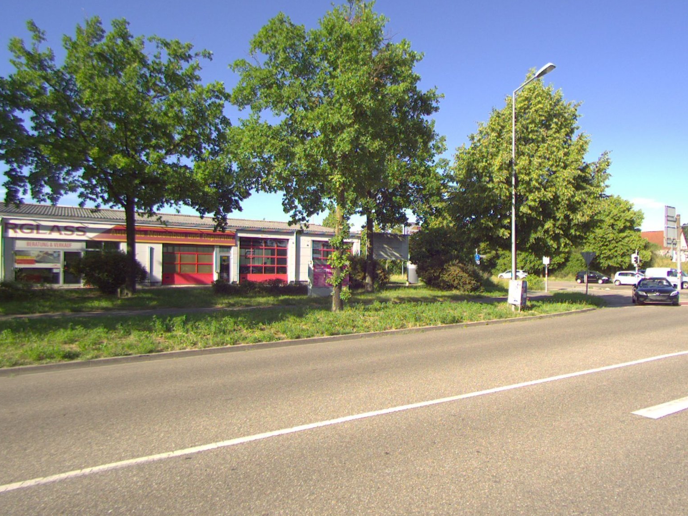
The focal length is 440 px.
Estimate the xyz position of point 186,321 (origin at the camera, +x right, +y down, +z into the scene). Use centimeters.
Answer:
(-399, 154, 1121)

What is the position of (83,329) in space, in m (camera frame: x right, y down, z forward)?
(-5.73, 1.52, 9.77)

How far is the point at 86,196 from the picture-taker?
17458 millimetres

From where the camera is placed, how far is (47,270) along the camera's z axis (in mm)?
32271

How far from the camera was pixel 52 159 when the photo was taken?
1414 cm

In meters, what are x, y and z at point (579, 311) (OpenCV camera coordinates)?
(9.27, 2.02, 17.16)

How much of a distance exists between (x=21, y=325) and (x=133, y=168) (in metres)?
8.11

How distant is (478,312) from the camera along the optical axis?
49.5 feet

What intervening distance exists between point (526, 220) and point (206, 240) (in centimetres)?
2093

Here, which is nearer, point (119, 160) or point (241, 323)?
point (241, 323)

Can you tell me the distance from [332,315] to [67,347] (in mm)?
6316

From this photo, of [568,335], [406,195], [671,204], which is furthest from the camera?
[671,204]

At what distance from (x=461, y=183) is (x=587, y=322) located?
308 inches

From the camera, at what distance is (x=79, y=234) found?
1057 inches

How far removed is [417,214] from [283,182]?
12330 mm

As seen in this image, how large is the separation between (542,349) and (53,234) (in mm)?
27510

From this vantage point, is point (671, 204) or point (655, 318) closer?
point (655, 318)

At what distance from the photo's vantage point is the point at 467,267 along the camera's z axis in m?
26.9

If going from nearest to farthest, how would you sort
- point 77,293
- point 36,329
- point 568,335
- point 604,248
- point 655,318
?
point 36,329
point 568,335
point 655,318
point 77,293
point 604,248

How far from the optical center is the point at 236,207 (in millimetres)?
20704

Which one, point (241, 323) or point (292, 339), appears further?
point (241, 323)

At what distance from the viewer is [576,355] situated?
7.97 m

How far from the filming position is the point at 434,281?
2780 centimetres
